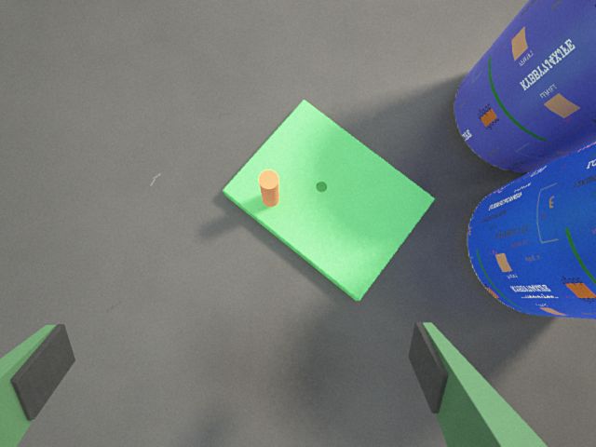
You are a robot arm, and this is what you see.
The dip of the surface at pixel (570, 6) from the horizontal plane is 90°.
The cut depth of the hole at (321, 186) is 4 mm.
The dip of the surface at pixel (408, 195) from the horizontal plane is 0°.
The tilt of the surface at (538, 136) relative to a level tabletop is 90°.
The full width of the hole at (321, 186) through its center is 5 mm.
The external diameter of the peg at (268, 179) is 8 mm.
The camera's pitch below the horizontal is 78°.
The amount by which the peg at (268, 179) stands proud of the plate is 29 mm.
